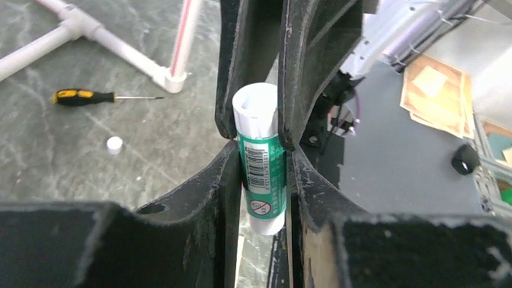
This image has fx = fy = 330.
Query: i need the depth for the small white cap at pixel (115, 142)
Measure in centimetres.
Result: 48.1 centimetres
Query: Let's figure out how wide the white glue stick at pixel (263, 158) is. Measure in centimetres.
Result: 1.7 centimetres
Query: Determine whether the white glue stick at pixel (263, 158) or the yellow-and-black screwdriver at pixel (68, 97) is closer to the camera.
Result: the white glue stick
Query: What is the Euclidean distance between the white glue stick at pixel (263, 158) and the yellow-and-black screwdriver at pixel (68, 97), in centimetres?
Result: 47.5 centimetres
